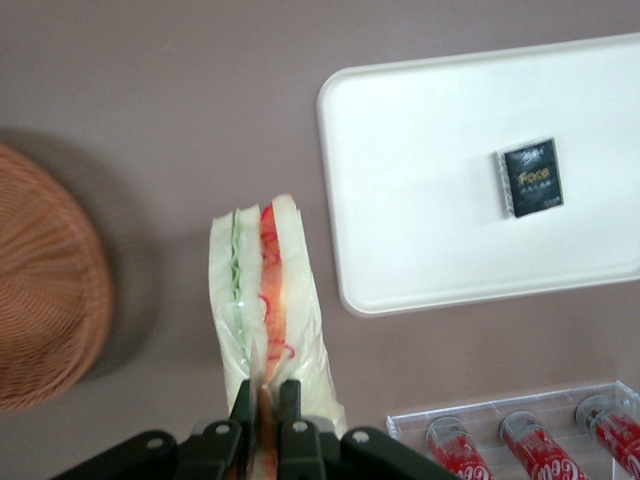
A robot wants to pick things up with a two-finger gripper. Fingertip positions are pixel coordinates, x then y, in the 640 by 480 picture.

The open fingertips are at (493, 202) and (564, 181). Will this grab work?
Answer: Yes

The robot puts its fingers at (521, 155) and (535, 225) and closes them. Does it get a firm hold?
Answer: No

